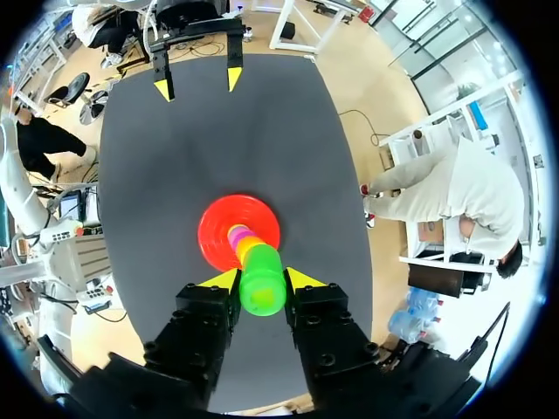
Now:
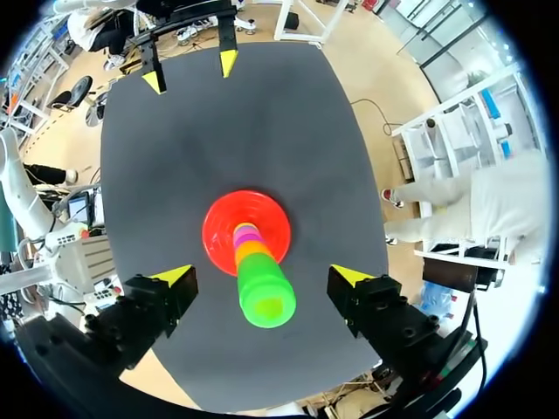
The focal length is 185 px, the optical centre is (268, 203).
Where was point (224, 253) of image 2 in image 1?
[218, 252]
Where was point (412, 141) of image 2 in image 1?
[399, 152]
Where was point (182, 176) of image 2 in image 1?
[180, 180]
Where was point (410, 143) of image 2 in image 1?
[396, 153]
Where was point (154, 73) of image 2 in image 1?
[165, 81]
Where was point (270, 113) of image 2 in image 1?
[264, 124]
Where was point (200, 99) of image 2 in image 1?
[199, 107]
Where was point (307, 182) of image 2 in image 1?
[296, 189]
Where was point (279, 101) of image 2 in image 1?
[273, 113]
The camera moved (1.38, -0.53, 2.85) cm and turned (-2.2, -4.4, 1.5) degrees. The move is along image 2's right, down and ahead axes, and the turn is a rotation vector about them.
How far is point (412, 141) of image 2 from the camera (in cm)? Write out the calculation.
Same point in image 1: (399, 152)
Lens distortion: too large to triangulate
Depth by eye ~ 114.1 cm
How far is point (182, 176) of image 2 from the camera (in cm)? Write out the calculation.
Same point in image 1: (180, 180)
Lens distortion: too large to triangulate
Depth by eye ~ 35.0 cm
